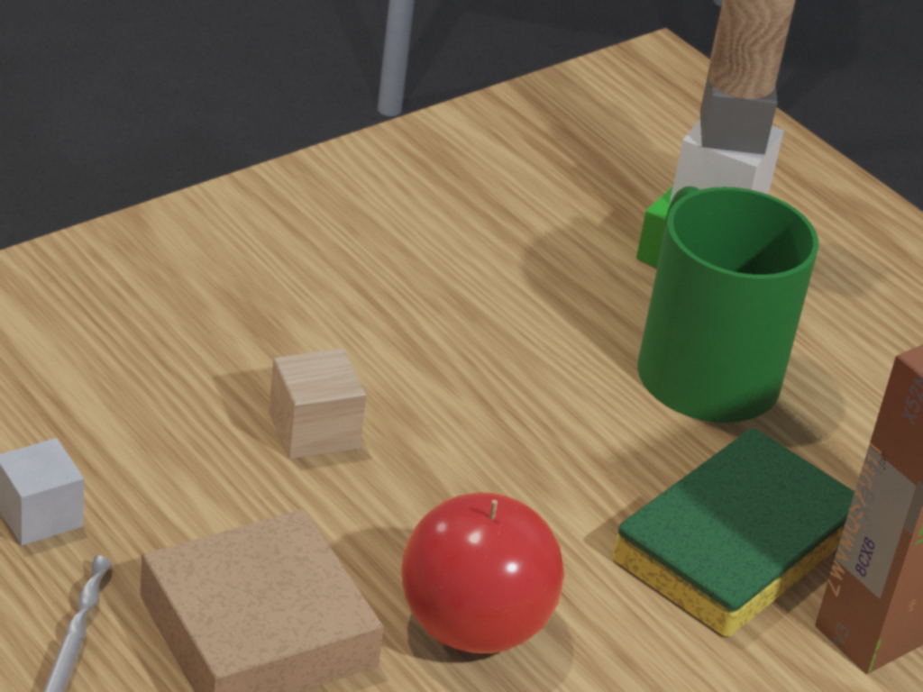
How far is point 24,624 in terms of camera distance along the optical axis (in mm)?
1077

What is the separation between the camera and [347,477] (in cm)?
118.0

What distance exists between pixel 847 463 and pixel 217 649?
37.5 cm

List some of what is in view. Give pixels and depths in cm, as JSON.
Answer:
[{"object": "block", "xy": [735, 121], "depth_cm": 129.1}, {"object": "sponge", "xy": [735, 531], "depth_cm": 114.6}]

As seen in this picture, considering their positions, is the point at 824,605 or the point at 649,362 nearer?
the point at 824,605

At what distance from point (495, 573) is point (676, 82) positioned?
0.546 meters

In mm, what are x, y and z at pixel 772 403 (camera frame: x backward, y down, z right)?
(-1258, 31, 168)

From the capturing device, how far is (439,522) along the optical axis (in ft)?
3.507

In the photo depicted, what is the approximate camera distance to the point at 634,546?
1139 mm

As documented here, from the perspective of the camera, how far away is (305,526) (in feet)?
3.635

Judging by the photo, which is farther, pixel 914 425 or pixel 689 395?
pixel 689 395

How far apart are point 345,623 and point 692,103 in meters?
0.551

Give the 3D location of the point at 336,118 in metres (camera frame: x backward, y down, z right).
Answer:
(-2.703, -0.264, -0.145)

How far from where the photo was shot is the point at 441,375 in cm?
125.1

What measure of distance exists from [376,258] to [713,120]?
20.5cm

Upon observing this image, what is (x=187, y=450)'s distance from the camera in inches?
46.53

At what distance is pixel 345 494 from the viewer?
46.06 inches

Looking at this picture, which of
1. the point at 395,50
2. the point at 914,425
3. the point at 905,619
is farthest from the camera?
the point at 395,50
